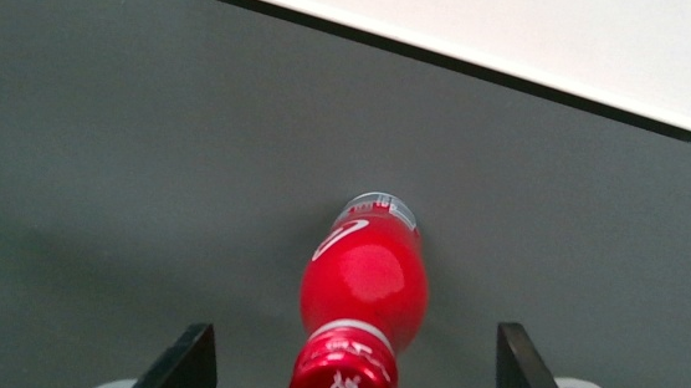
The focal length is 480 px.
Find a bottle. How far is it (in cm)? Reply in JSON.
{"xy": [366, 284], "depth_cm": 16.8}
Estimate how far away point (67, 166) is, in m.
0.299
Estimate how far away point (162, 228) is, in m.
0.302
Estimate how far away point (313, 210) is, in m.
0.299
